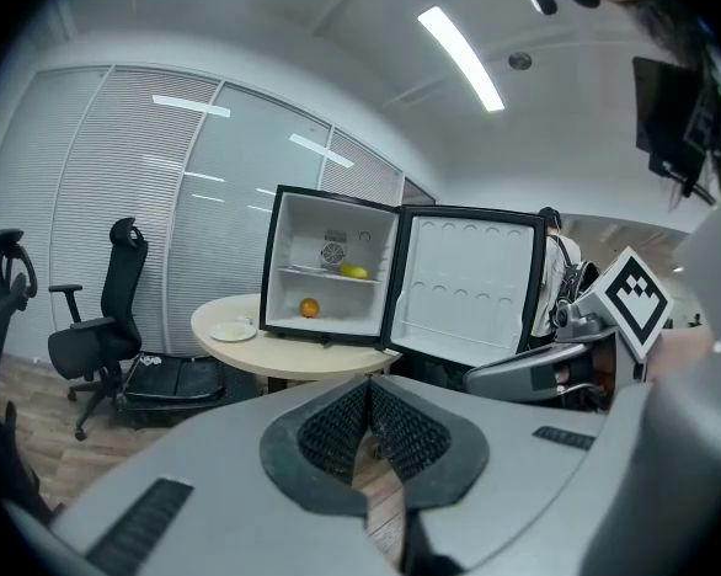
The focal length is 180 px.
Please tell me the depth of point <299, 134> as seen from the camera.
1.32 m.
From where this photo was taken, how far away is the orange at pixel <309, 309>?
0.65 m.
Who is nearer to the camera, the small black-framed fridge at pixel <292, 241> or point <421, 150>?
The small black-framed fridge at pixel <292, 241>.
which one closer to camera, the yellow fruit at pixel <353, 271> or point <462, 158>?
The yellow fruit at pixel <353, 271>.
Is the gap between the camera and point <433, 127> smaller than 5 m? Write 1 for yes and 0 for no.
1
